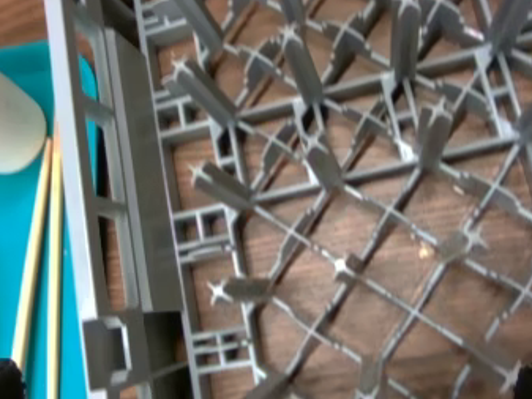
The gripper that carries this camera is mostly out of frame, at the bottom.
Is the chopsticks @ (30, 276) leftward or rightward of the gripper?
left
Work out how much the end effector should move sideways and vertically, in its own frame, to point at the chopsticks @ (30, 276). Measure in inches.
left: 6.0 in, down: 4.3 in
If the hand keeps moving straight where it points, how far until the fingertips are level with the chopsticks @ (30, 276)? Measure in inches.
8.1 in
